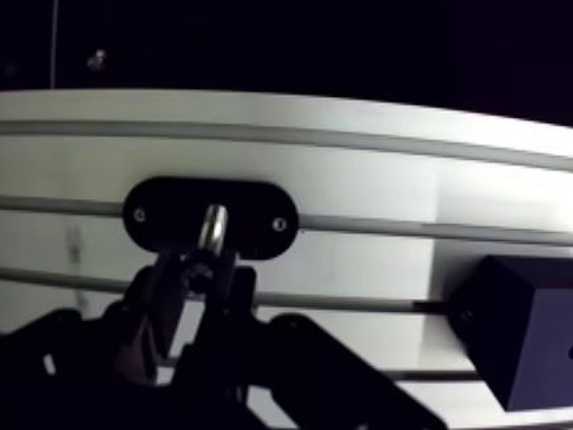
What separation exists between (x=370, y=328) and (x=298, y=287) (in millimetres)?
54

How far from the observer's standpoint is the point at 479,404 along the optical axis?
0.32 meters

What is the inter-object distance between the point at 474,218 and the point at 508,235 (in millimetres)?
31

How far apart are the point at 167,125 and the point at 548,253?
10.16 inches

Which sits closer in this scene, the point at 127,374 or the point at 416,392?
the point at 127,374

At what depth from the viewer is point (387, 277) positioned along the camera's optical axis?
304mm

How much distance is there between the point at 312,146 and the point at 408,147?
58 mm

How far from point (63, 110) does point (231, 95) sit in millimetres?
107

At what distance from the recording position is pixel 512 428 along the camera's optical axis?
0.33 meters

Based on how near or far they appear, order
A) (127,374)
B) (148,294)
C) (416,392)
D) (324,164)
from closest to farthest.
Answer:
(127,374), (148,294), (324,164), (416,392)

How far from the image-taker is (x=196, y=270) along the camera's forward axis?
0.566ft

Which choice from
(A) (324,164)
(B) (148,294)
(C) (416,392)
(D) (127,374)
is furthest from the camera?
(C) (416,392)

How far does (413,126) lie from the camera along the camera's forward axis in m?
0.29

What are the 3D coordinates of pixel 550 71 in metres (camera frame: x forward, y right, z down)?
(0.281, 0.168, -0.093)

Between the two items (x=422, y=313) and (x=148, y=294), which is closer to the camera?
(x=148, y=294)

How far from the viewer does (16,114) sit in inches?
11.33

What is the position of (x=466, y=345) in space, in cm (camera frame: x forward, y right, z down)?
(30.2, 11.6, 8.4)

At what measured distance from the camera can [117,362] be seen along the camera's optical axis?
10.8 centimetres

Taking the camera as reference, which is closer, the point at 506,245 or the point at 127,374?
the point at 127,374

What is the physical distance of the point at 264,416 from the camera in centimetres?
32.2

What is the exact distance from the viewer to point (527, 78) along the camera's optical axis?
0.925ft

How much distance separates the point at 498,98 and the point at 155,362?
0.822 feet

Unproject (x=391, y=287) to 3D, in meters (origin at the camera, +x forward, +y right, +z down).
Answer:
(0.305, 0.065, 0.045)
